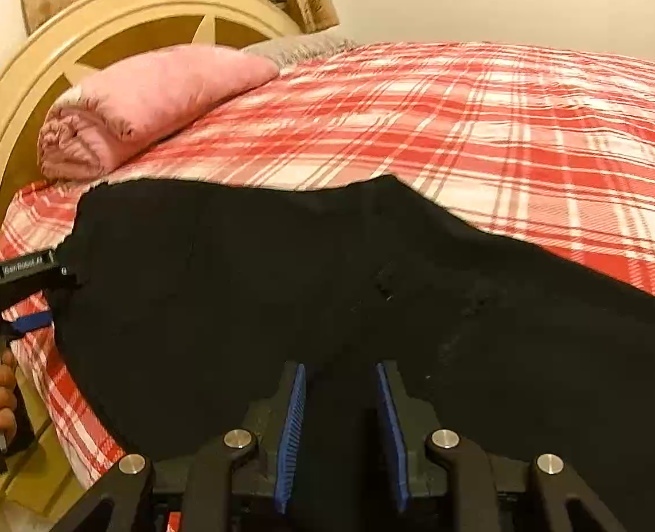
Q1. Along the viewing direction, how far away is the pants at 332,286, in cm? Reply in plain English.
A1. I'd estimate 18.4 cm.

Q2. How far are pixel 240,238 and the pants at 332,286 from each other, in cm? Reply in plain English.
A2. 7.9 cm

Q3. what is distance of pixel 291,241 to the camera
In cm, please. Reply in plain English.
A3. The depth is 21.5 cm.

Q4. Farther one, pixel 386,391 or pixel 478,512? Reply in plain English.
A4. Pixel 386,391, it's more distant.

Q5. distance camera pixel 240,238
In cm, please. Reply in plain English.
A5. It's roughly 22.6 cm from the lens.

